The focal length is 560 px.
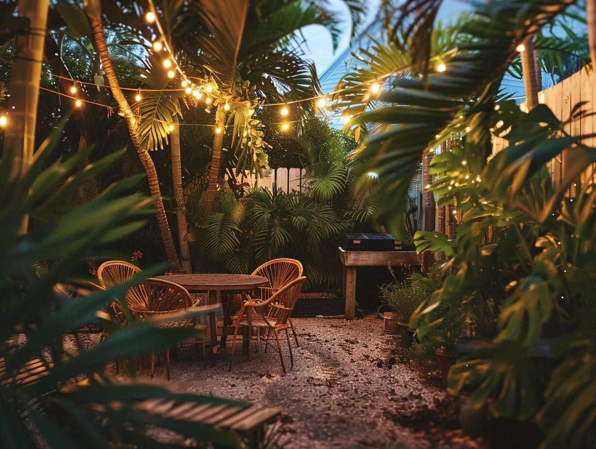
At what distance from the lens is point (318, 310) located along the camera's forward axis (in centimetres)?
671

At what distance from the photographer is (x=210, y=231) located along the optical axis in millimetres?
6594

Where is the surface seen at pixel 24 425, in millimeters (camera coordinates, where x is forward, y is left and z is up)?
(1647, 803, -591)

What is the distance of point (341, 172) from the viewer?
24.5 feet

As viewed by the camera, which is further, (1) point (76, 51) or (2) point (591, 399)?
(1) point (76, 51)

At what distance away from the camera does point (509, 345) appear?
201cm

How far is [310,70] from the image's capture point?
4207 mm

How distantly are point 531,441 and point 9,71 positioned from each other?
23.7 ft

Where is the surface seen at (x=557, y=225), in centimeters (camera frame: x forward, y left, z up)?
(249, -115, -1)

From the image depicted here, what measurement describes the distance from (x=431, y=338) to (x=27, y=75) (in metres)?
2.86

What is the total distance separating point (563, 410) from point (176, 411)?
131 cm

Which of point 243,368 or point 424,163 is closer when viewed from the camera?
point 243,368

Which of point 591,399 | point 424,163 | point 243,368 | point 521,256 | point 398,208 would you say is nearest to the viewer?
point 591,399

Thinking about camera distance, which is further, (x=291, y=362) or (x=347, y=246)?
(x=347, y=246)

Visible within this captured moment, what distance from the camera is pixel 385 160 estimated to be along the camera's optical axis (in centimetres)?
213

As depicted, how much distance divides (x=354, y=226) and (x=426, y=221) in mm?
2132

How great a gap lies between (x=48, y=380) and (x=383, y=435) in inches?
64.7

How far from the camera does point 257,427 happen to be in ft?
6.98

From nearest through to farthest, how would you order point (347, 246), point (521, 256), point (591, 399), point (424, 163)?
point (591, 399) < point (521, 256) < point (424, 163) < point (347, 246)

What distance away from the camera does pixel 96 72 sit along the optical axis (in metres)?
6.90

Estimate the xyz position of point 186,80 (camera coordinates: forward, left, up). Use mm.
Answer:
(4809, 953, 1235)

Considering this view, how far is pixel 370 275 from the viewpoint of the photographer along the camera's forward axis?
707cm

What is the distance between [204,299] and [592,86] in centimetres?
425
